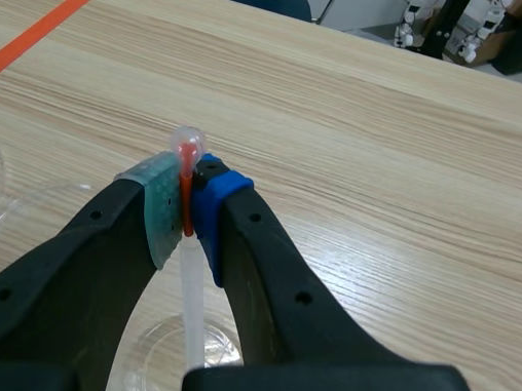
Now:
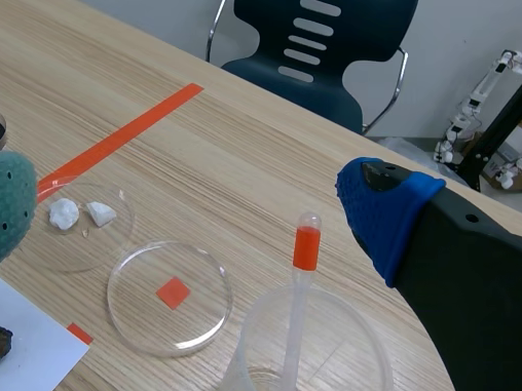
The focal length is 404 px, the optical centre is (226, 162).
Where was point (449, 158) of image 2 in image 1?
[410, 41]
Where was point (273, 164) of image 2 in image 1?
[186, 68]
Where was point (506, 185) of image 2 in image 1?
[469, 58]
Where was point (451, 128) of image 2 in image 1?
[408, 9]
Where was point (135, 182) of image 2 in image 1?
[6, 121]
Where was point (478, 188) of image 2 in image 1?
hidden
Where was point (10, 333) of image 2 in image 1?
out of view
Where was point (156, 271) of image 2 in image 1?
[39, 225]
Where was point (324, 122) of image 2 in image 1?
[247, 10]
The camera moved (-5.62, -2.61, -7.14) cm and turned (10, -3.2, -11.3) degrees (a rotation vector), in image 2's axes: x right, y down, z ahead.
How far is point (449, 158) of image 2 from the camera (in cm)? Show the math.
Same point in image 1: (410, 41)
Lens distortion: small
With the camera's turn undone = (410, 41) rotated by (-10, 3.2, 11.3) degrees = (446, 152)
Parallax in y = 152 - 158 = -6 px, too small to triangulate
Depth ~ 167.6 cm
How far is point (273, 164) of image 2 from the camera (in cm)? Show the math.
Same point in image 1: (186, 68)
Lens distortion: small
With the camera's turn undone = (186, 68) rotated by (-10, 3.2, 11.3) degrees = (221, 136)
Parallax in x = 221 - 273 = -52 px
Pixels from centre = 221 - 226 = -5 px
Depth = (focal length * move right - pixels from centre * move ahead) / parallax = (404 * (-5.62) - (-5) * (-7.14)) / (-52) = (-2270.48 - 35.7) / (-52) = -2306.18 / (-52) = 44.3 cm
